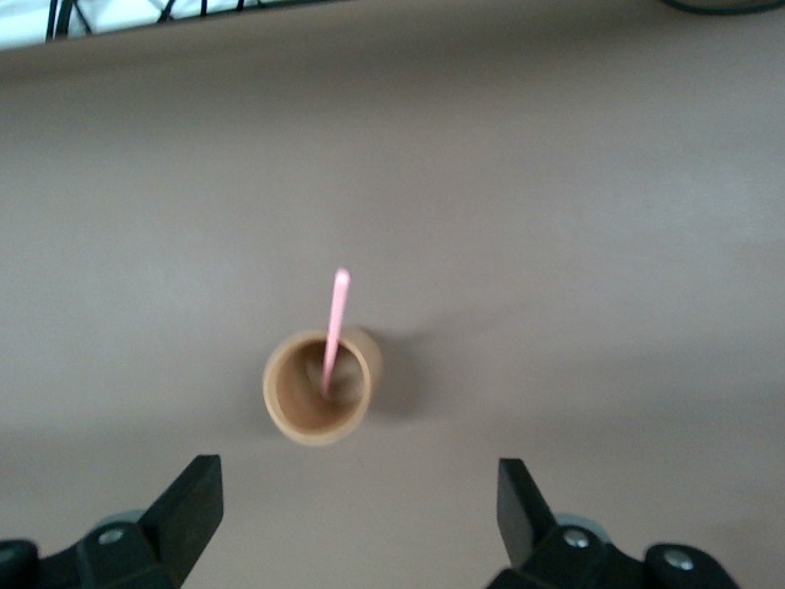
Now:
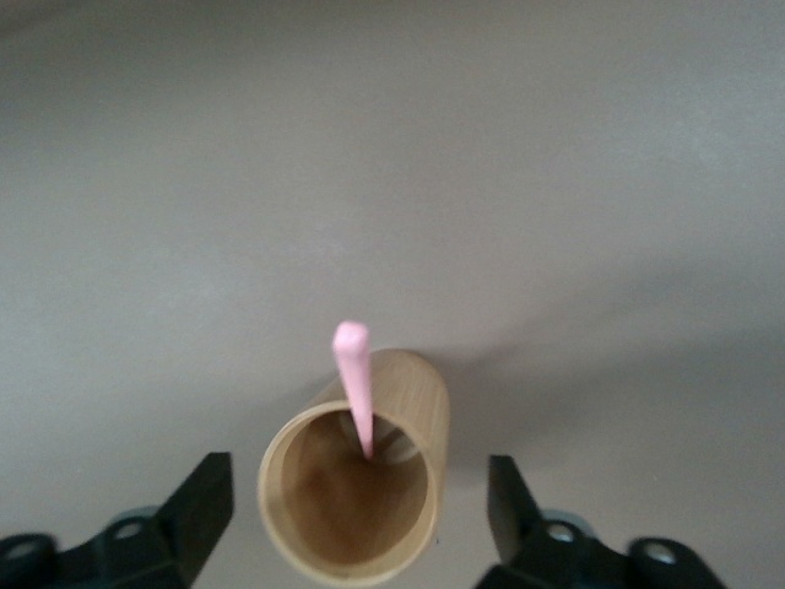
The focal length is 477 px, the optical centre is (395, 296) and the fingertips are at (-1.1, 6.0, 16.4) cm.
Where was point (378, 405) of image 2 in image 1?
[343, 336]
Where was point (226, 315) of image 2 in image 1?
[236, 288]
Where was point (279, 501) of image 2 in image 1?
[273, 389]
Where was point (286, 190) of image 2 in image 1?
[292, 208]
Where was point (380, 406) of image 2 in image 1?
[344, 337]
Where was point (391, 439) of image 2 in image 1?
[340, 384]
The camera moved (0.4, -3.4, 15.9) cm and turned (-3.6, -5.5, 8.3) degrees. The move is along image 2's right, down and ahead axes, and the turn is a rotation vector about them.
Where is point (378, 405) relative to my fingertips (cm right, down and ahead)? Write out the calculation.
In image 1: (343, 336)
Lens distortion: small
With the camera's turn undone = (343, 336) rotated by (3.6, 5.5, -8.3) degrees = (393, 310)
Shift in y = 310 - 405 = -95 px
Pixels from centre = 310 - 296 = 14 px
Depth = (focal length * move down - pixels from centre * move ahead) / shift = (477 * (-3.4) - 14 * 15.9) / (-95) = (-1621.8 - 222.6) / (-95) = -1844.4 / (-95) = 19.4 cm
Right of the camera = (x - centre x) * depth / focal length = (378 - 395) * 19.4 / 477 = -0.7 cm
Down from the camera = (y - centre y) * depth / focal length = (405 - 296) * 19.4 / 477 = 4.4 cm
From the fingertips = (right, down, depth) - fingertips = (-0.7, 4.4, 19.4) - (-1.1, 6.0, 16.4) = (0.4, -1.6, 3.0) cm
Would the fingertips close on that exact spot? no
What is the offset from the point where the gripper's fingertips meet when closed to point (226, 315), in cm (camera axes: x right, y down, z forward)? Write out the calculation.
In image 1: (236, 288)
Lens distortion: small
With the camera's turn undone = (236, 288) rotated by (3.6, 5.5, -8.3) degrees = (283, 278)
Shift in x = 283 - 226 = 57 px
Pixels from centre = 283 - 395 = -112 px
Depth = (focal length * move right - pixels from centre * move ahead) / shift = (477 * 0.4 - (-112) * 15.9) / 57 = (190.8 - (-1780.8)) / 57 = 1971.6 / 57 = 34.6 cm
Right of the camera = (x - centre x) * depth / focal length = (226 - 395) * 34.6 / 477 = -12.3 cm
Down from the camera = (y - centre y) * depth / focal length = (315 - 296) * 34.6 / 477 = 1.4 cm
From the fingertips = (right, down, depth) - fingertips = (-12.3, 1.4, 34.6) - (-1.1, 6.0, 16.4) = (-11.2, -4.6, 18.2) cm
Would the fingertips close on that exact spot? no
